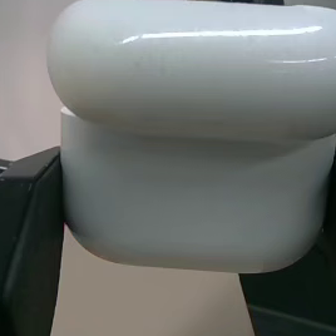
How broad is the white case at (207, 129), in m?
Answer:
0.048 m.
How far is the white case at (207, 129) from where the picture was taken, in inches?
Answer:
3.0 in.
